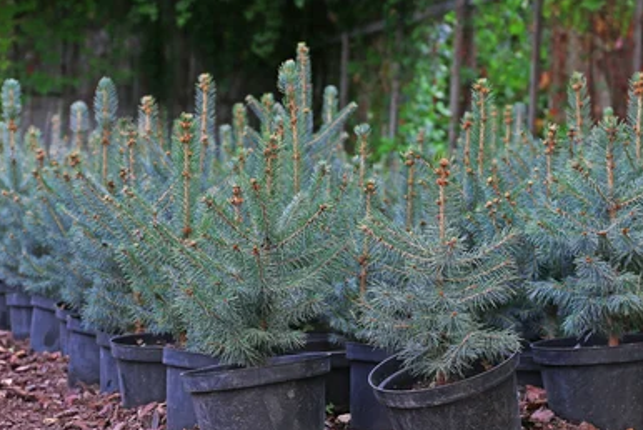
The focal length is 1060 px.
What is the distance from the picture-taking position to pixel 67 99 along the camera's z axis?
10789 millimetres

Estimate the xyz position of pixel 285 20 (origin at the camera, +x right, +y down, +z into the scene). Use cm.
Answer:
(-38, -205, 1122)

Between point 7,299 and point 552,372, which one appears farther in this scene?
point 7,299

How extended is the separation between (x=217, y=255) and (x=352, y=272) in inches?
16.9

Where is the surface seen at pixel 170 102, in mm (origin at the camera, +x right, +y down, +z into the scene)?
(-1592, -1189, 11270)

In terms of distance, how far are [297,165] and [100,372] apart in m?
1.02

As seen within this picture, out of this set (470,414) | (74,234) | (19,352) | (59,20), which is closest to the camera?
(470,414)

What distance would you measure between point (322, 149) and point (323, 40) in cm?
752

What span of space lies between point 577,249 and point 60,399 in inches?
73.5

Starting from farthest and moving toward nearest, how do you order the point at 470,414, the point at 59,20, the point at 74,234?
the point at 59,20, the point at 74,234, the point at 470,414

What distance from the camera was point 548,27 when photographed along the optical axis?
7015mm

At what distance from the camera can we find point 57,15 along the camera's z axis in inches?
424

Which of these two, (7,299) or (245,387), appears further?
(7,299)

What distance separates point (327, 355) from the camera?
2661mm

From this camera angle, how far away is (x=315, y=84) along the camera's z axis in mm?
11217

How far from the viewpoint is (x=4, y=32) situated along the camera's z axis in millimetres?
10361

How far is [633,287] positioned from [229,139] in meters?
1.87

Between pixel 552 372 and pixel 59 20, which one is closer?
pixel 552 372

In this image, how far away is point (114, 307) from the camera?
11.0 feet

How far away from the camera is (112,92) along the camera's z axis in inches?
168

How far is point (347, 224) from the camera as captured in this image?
9.59ft

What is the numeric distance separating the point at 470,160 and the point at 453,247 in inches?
31.2

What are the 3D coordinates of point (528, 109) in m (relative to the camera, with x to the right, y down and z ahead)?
(1.36, -0.69, 6.90)
